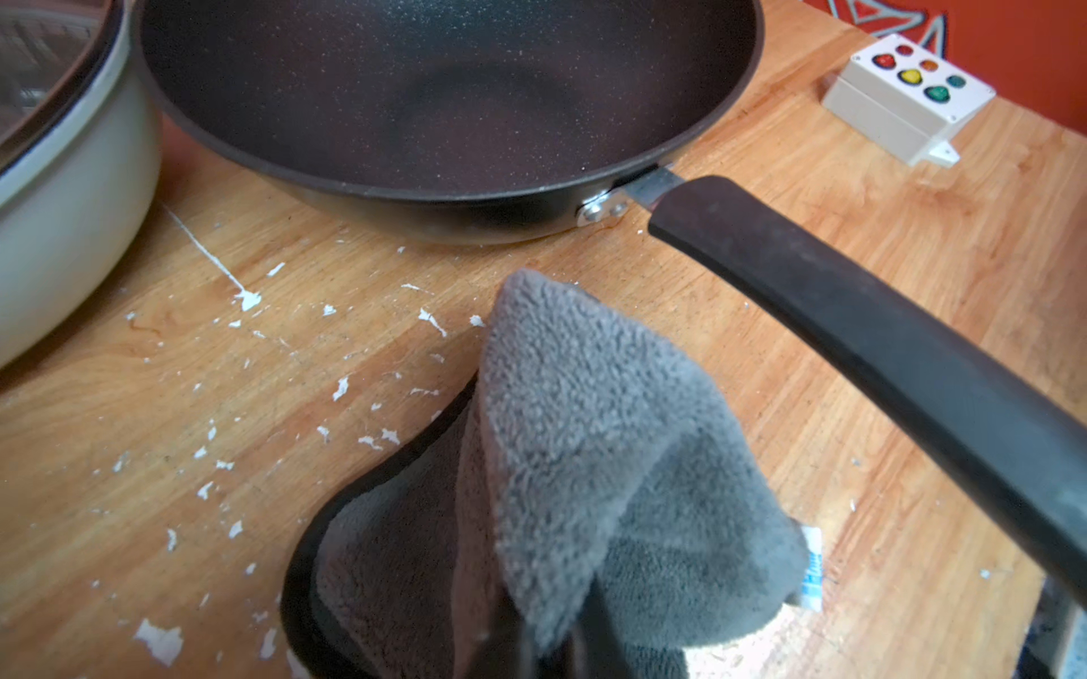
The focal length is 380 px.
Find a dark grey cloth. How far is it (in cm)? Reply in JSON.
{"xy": [545, 515], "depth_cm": 6.8}
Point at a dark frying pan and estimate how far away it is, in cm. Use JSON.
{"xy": [462, 121], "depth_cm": 27.4}
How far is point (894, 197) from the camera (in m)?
0.265
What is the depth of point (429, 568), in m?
0.144
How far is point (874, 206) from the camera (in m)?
0.260
